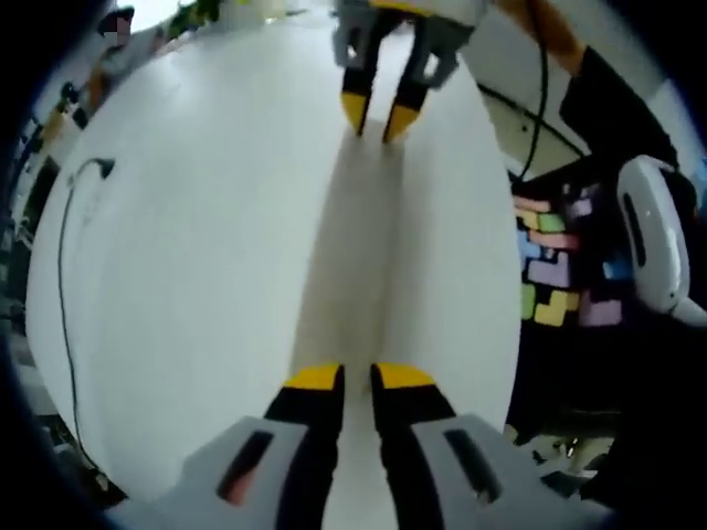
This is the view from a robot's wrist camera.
1. How far off is pixel (455, 343) from whoever took this picture?
A) 17.3 centimeters
B) 28.2 centimeters
A)
2. How far into the scene is pixel (182, 175), counting from the camera?
A) 78.5 centimeters
B) 38.6 centimeters
C) 9.3 centimeters
D) 18.9 centimeters
D)
3. what depth is pixel (251, 112) at
A) 42.7 centimeters
B) 22.3 centimeters
B)
4. Need depth of pixel (371, 456) from the camera.
A) 20.8 centimeters
B) 13.9 centimeters
B)
5. Depth ordering question: pixel (439, 75) in front of pixel (414, 246) relative to the camera?
A) Yes
B) No
A)
6. depth from camera for pixel (481, 253)
A) 12.0 centimeters
B) 19.8 centimeters
B)
